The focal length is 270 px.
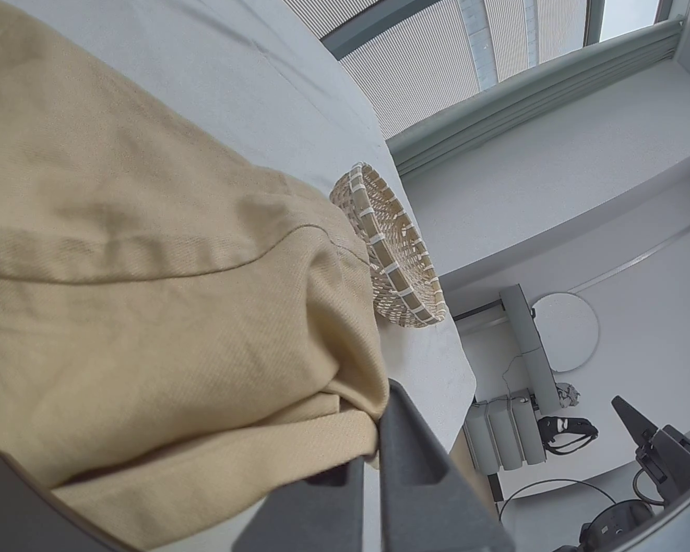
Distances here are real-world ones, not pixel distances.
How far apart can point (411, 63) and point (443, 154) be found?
0.686 meters

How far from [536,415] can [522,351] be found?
531mm

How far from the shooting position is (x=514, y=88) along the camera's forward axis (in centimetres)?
114.6

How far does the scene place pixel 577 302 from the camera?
1739 millimetres

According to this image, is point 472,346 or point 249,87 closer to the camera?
point 249,87

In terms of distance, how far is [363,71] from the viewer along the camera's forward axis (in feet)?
3.603

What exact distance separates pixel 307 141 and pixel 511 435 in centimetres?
227.2

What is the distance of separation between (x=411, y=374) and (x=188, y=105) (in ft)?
1.566

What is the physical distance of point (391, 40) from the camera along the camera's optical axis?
3.116ft

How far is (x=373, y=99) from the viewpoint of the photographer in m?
1.271

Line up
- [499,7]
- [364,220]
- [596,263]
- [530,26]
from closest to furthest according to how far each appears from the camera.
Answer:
[364,220], [499,7], [530,26], [596,263]

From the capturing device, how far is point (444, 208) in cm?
169.2

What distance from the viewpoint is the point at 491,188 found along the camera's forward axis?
1544 millimetres

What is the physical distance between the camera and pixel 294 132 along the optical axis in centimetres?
39.4

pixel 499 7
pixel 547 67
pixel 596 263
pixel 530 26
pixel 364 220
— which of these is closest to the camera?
pixel 364 220

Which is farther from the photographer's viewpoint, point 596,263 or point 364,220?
point 596,263

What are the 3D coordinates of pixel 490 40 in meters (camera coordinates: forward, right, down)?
(0.952, 0.747, -1.205)

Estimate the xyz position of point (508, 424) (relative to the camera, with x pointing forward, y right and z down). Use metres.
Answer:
(1.671, 1.169, 1.131)

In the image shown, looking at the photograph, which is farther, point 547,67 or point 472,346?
point 472,346

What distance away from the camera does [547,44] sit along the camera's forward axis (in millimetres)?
945

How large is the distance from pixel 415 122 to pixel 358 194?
4.900 feet

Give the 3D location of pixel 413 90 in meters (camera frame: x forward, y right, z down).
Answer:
(1.236, 0.370, -1.015)

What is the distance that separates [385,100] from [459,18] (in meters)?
0.586
